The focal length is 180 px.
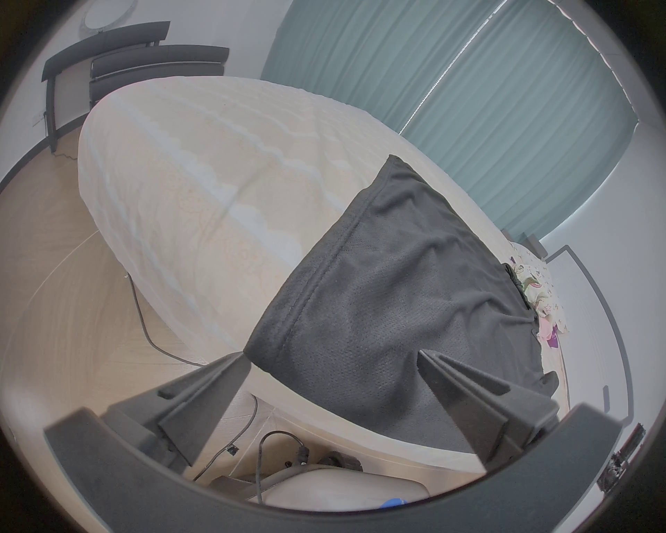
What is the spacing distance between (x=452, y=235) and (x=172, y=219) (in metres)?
0.30

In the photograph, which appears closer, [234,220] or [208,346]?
[234,220]

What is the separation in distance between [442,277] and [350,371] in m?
0.12

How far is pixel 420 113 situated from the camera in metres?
1.10

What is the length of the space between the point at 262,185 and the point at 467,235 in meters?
0.35

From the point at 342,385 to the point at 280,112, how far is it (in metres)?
0.37

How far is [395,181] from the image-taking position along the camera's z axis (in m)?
0.24

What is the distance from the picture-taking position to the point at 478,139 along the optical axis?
3.293ft

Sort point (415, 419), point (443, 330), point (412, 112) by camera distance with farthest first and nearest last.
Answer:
1. point (412, 112)
2. point (443, 330)
3. point (415, 419)

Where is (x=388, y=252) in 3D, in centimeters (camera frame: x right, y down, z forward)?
(4.3, -1.1, 13.4)

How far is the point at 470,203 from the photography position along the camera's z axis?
30.63 inches

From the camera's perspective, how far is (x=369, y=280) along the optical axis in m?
0.11

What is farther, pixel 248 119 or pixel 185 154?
pixel 248 119

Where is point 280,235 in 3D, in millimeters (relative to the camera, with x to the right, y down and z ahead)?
(-31, -19, 107)

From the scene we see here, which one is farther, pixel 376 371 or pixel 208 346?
pixel 208 346

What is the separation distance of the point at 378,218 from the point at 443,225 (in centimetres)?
14.0

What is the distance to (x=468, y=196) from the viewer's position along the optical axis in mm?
969

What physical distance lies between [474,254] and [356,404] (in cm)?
30.3

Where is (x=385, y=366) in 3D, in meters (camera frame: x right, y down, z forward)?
(0.030, 0.056, 0.091)

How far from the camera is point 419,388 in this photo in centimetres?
9.2

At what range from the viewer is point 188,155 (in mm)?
105

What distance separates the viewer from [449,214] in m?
0.29

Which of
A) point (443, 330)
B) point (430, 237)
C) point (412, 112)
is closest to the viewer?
point (443, 330)
